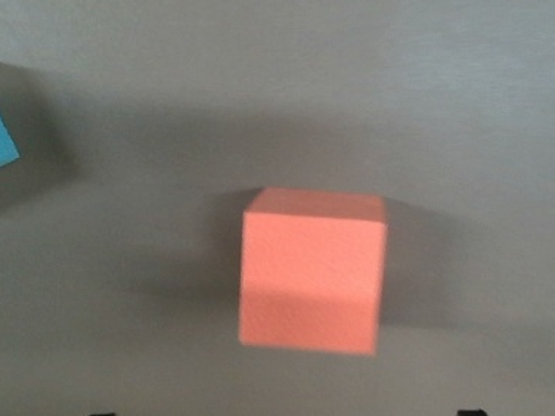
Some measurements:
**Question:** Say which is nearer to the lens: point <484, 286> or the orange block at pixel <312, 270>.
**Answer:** the orange block at pixel <312, 270>

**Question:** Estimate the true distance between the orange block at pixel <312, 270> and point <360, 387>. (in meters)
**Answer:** 0.118 meters

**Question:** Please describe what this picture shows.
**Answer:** The picture shows a reddish-orange cube resting on a plain grey surface, with part of a blue object visible at the left edge.

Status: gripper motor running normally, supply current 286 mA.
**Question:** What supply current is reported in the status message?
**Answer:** 286 mA

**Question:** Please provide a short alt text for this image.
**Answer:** An orange-red block sits on a grey surface beside a partly visible blue object.

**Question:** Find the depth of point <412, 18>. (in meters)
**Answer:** 0.271 meters

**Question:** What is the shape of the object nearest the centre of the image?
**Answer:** A cube

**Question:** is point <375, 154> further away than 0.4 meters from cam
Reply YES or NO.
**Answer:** NO

